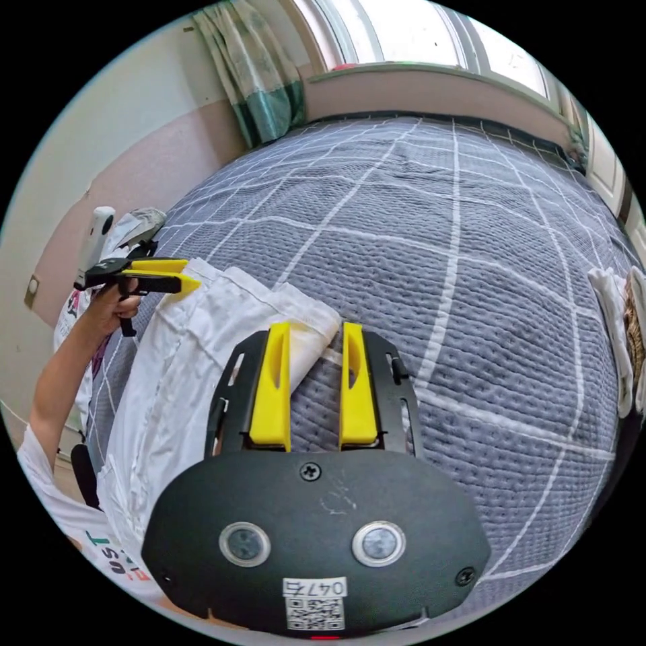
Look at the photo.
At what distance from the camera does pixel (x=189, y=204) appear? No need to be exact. 558mm or so.
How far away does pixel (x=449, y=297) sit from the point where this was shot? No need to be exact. 144mm.
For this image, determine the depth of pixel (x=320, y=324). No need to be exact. Its depth is about 153mm.
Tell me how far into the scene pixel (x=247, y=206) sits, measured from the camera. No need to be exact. Close to 322mm.
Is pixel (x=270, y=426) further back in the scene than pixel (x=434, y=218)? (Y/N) N
